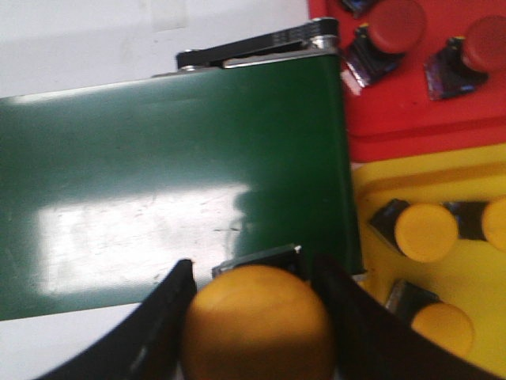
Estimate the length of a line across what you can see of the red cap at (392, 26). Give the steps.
Real span ≈ 3.6 cm
Edges: (368, 26), (425, 26)
Apparent span = 425 - 368 = 57 px
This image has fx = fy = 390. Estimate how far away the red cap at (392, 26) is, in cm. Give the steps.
Distance = focal length * real span / apparent span = 390 * 3.6 / 57 = 24.6 cm
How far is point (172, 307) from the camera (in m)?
0.086
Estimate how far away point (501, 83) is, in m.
0.326
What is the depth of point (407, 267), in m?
0.322
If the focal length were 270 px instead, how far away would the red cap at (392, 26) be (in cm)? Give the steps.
Distance = focal length * real span / apparent span = 270 * 3.6 / 57 = 17.1 cm
